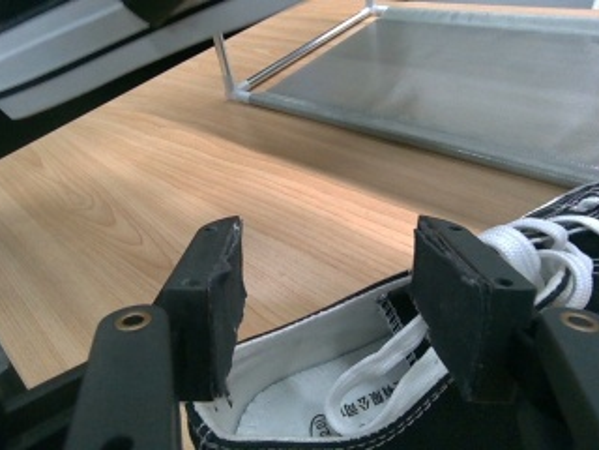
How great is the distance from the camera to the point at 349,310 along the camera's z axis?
14.9 cm

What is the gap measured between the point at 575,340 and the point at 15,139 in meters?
0.654

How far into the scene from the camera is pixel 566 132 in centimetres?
29.0

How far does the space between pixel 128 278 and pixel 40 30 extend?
0.516ft

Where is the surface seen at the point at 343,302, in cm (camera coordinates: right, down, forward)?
(1.5, 2.7, 14.4)

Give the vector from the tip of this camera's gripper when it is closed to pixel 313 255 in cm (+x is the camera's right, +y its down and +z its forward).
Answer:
(0.1, 1.2, 13.7)

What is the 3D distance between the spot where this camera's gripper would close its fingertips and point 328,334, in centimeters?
5.7

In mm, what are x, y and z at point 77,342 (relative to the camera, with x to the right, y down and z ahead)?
(-129, 68, 233)

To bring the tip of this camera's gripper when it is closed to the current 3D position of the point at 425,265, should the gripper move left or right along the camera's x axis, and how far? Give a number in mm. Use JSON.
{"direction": "right", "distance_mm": 21}

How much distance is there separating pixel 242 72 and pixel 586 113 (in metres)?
0.340

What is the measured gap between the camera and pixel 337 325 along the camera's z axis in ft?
0.503

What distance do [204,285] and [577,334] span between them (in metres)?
0.061

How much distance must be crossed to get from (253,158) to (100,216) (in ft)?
0.427

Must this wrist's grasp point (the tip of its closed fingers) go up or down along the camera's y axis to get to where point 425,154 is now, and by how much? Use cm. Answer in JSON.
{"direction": "up", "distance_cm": 5.9}

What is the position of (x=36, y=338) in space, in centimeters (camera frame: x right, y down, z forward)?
(-15.7, 6.8, 23.9)

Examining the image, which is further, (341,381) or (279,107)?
(279,107)

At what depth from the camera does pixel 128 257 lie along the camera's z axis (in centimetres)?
27.6

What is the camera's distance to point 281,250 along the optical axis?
0.257 metres

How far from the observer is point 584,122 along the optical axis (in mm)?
293

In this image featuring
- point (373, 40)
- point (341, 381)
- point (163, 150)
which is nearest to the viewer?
point (341, 381)

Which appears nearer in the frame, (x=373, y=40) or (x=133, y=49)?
(x=133, y=49)

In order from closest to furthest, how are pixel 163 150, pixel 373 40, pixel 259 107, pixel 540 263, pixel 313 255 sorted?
pixel 540 263 → pixel 313 255 → pixel 163 150 → pixel 259 107 → pixel 373 40

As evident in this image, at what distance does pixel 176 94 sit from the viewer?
1.516 ft

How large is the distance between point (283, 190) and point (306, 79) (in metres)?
0.177

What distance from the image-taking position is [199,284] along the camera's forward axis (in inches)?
2.90

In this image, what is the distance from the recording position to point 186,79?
1.599 feet
